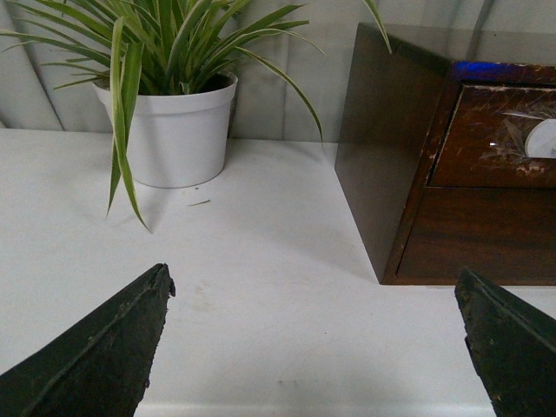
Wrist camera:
Please report the distance between the lens and the drawer @ column 486, row 140. No need to be exact.
=> 26 centimetres
Relative to point column 340, row 362, how far back does point column 139, row 76 sit? No need to be exact.
=> 9 centimetres
Estimate how far from the lens point column 405, row 307 is. No need to be exact.
=> 32 centimetres
At what distance from the camera does point column 284, row 355 appear? No need to be exact.
=> 28 centimetres
Are the camera and point column 283, row 273 separated by more than 20 centimetres?
=> yep
